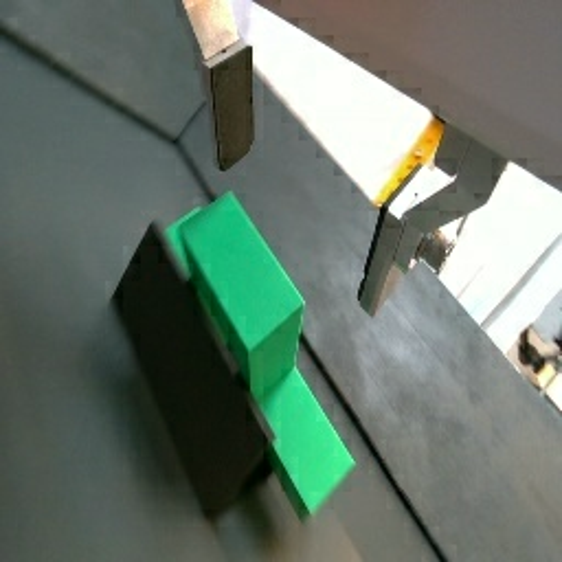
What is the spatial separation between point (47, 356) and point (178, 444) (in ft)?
0.233

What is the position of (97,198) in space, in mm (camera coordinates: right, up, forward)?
(-143, 51, 276)

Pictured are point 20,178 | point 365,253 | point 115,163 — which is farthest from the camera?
point 365,253

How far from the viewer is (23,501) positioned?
0.120 m

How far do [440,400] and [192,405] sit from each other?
1.018ft

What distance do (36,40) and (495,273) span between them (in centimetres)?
60.1

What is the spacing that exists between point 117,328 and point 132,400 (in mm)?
41

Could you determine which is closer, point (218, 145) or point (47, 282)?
point (218, 145)

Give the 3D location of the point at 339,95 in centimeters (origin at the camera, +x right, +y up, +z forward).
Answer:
(11.8, 25.7, 62.3)

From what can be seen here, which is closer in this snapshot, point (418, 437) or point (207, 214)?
point (207, 214)

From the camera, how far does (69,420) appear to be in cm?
14.9

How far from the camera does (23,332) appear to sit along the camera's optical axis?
0.159 metres

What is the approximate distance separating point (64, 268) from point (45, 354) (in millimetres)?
56

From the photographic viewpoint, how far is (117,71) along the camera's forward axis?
0.429 m

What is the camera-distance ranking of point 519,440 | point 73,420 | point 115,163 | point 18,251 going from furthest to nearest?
1. point 519,440
2. point 115,163
3. point 18,251
4. point 73,420

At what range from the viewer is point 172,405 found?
0.605ft

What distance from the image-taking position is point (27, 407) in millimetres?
140

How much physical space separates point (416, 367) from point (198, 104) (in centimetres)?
43.9

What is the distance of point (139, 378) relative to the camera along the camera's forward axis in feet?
0.633

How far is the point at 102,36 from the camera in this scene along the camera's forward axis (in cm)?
40.9

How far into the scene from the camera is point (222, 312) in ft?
0.502

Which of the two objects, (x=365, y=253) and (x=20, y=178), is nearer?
(x=20, y=178)

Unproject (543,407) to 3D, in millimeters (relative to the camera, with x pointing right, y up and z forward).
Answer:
(308, -106, 389)
